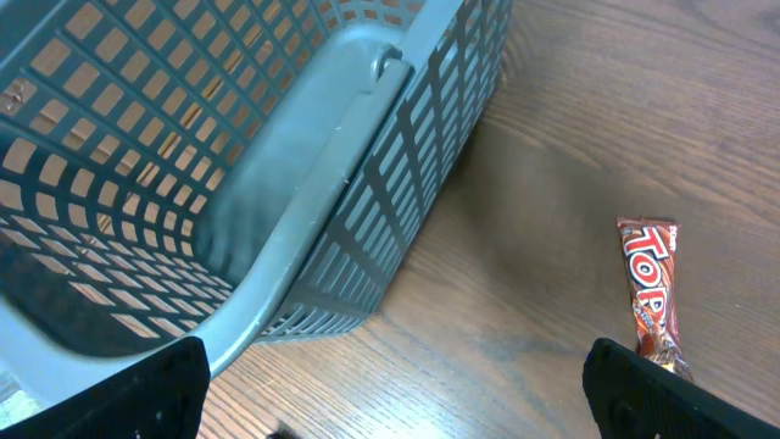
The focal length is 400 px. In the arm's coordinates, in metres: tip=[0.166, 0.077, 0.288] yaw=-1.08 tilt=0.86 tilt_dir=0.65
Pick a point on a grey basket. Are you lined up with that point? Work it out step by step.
Grey basket: pixel (234, 132)
Going straight down, the gripper lands at: (449, 378)
Gap right in the picture ≈ -0.224 m
Gap up in the picture ≈ 0.253 m
Picture right, in the arm's axes = (cos(yaw), sin(yaw)) = (cos(-1.08), sin(-1.08)) = (0.471, -0.882)
Picture up, in the arm's axes = (-sin(yaw), cos(yaw)) = (0.882, 0.471)
Move = gap right × picture right + gap up × picture up = -0.224 × (0.471, -0.882) + 0.253 × (0.882, 0.471) = (0.118, 0.317) m
Goal = tip + move = (0.166, 0.077) + (0.118, 0.317) = (0.284, 0.394) m
Distance to move = √(0.118² + 0.317²) = 0.338 m
Lined up (within 0.02 m)? 0.338 ≥ 0.02, so no
